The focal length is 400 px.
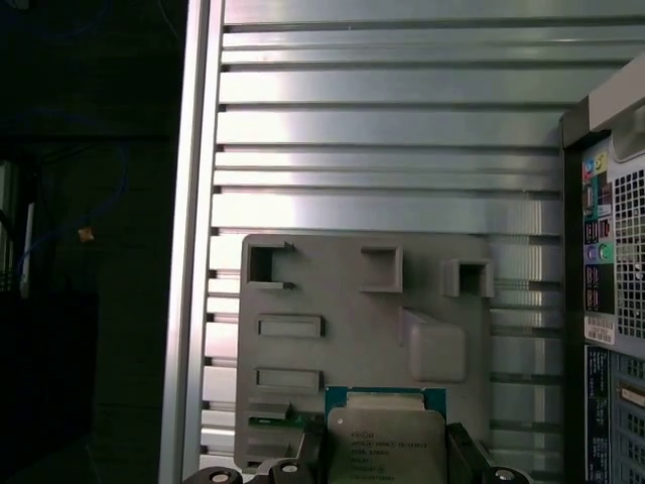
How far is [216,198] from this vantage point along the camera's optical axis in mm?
371

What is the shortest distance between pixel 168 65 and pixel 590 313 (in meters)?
1.33

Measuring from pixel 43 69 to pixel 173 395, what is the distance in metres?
1.41

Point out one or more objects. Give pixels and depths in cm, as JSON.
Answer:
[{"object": "cpu", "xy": [388, 433], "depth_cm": 12.5}]

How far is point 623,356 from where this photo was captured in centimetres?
30.1

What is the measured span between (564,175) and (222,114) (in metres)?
0.31

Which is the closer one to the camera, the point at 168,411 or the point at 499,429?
the point at 499,429

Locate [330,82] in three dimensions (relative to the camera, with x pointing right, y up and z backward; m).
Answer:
(0.007, 0.152, -0.368)

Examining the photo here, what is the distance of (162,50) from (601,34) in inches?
49.58

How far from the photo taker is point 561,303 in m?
0.34

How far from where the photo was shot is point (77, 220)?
3.951ft

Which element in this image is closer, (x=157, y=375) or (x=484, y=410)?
(x=484, y=410)

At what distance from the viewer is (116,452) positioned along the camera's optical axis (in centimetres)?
114.9

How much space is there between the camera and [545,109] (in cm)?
34.9

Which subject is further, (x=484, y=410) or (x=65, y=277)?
(x=65, y=277)

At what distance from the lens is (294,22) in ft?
1.23

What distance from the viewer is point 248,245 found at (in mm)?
321

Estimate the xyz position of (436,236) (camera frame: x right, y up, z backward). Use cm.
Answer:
(10.0, 0.9, -34.8)
